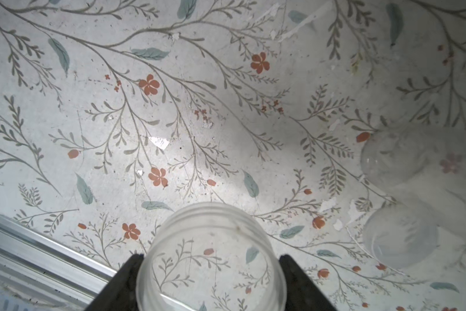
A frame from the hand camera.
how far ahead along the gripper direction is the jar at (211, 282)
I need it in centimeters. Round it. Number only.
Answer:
7
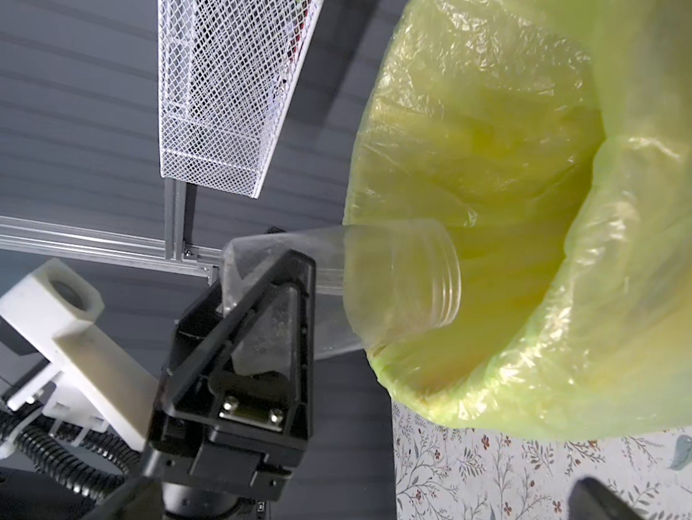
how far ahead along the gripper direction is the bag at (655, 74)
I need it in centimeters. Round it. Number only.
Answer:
7
